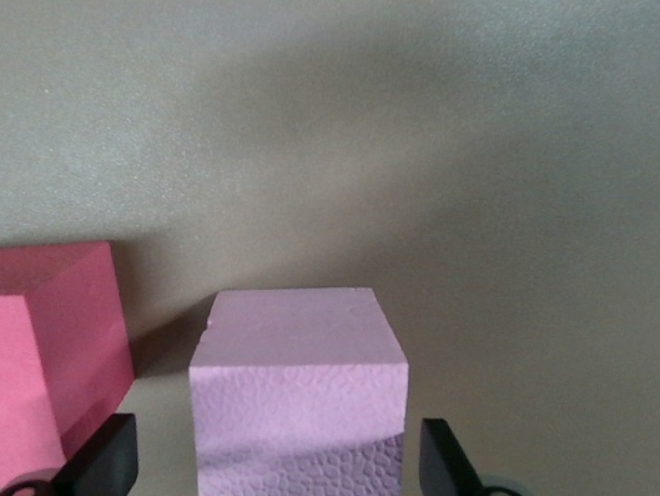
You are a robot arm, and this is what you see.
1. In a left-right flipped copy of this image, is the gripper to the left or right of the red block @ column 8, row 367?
left
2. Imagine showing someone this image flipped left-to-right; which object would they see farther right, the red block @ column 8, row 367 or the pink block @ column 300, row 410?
the red block
